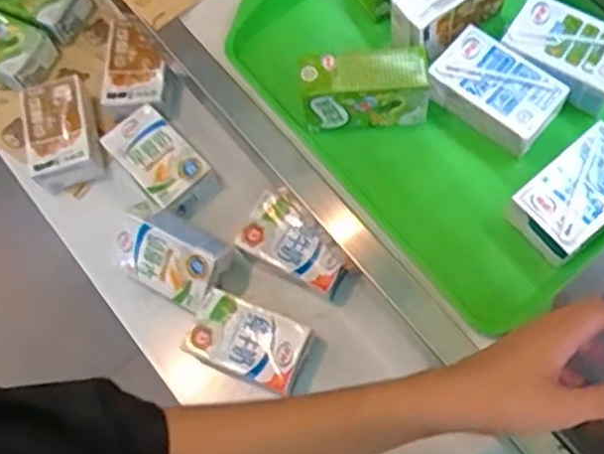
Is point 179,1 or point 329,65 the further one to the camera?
point 179,1

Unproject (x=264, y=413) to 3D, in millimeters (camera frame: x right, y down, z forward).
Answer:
(-24, 119, 461)

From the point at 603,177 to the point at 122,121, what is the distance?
1.564ft

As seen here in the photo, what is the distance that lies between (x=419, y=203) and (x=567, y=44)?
0.623 ft

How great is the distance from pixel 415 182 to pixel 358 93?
10.2cm

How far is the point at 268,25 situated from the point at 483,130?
0.23 metres

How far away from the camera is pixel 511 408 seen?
1.424 feet

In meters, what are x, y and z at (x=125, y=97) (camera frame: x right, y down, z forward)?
(-0.186, -0.137, 0.768)

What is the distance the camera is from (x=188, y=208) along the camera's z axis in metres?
0.76

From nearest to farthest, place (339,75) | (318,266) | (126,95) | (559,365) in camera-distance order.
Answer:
1. (559,365)
2. (339,75)
3. (318,266)
4. (126,95)

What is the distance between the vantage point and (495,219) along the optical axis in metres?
0.62

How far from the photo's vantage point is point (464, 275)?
626mm

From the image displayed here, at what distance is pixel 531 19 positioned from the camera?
61.9cm

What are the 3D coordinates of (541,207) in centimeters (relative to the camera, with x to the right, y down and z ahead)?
(19.1, -1.6, 55.8)

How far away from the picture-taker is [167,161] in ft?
2.42

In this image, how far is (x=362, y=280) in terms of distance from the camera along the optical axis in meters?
0.70

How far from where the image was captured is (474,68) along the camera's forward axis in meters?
0.61

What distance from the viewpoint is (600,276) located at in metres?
0.54

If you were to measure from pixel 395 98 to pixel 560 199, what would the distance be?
159 mm

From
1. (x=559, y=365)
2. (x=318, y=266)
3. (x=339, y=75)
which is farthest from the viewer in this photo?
(x=318, y=266)

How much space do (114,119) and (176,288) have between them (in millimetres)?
204

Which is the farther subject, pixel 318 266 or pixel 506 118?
pixel 318 266

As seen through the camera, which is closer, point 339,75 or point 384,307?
point 339,75
